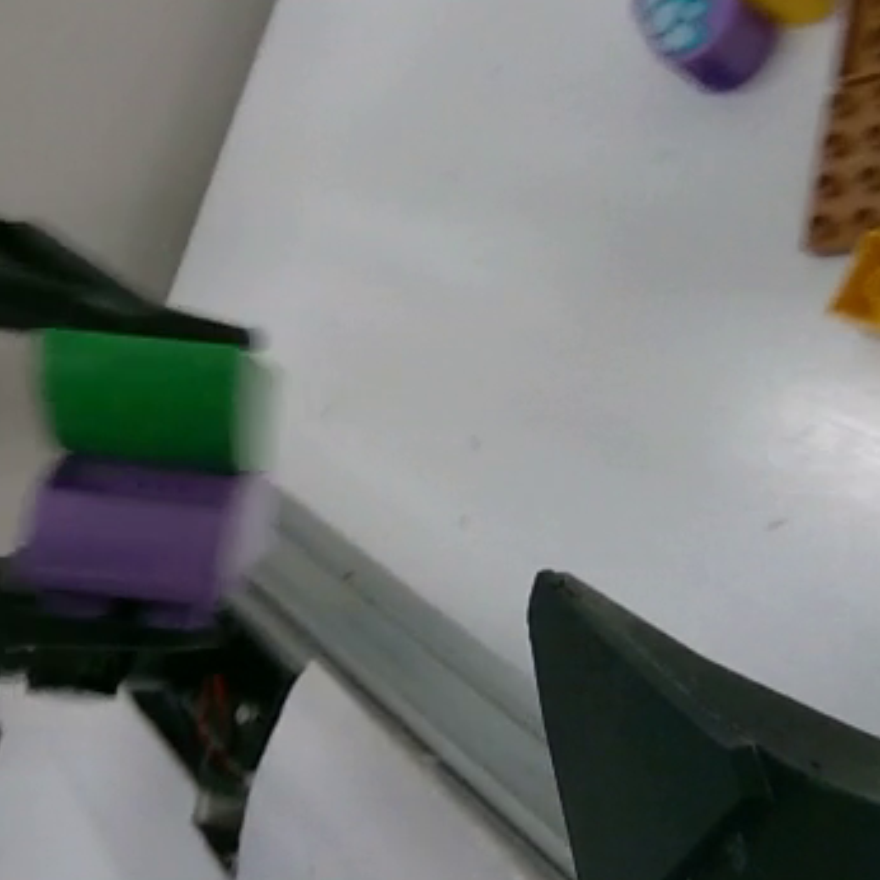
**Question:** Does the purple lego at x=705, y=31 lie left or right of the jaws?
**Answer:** Right

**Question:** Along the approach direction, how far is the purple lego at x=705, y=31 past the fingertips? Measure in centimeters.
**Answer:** ~31.6 centimeters

